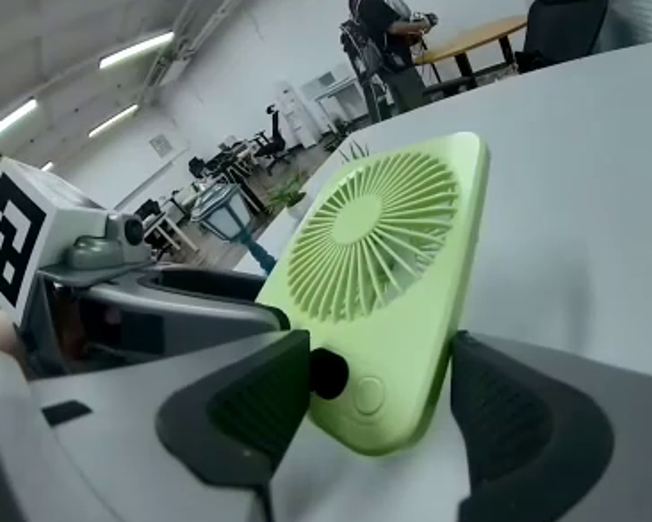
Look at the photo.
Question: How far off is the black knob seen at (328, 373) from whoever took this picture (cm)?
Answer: 10.9cm

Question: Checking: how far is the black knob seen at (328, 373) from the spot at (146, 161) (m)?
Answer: 7.016m

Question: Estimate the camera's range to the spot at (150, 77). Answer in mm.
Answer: 4356mm

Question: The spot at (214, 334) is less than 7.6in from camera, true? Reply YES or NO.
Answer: YES

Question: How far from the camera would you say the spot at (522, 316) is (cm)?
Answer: 18.6cm

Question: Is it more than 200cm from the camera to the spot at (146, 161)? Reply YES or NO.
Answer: YES

